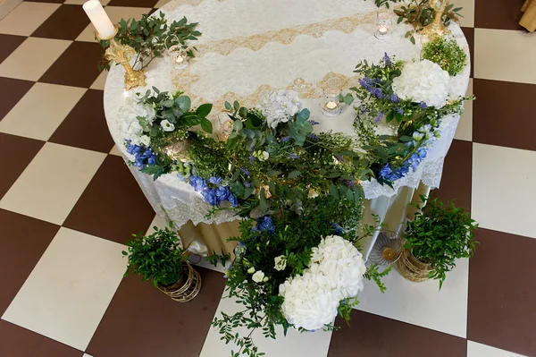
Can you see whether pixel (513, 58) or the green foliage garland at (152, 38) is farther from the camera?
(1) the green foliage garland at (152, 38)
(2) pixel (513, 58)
(2)
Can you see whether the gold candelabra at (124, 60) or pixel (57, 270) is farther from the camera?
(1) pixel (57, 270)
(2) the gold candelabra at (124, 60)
(1)
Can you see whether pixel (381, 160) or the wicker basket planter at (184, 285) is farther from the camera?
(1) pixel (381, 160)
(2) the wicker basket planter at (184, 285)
(2)
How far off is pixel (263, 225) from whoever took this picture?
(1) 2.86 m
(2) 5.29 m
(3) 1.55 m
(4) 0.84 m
(3)
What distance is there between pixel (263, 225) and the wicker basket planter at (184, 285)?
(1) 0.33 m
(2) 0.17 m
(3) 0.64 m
(3)
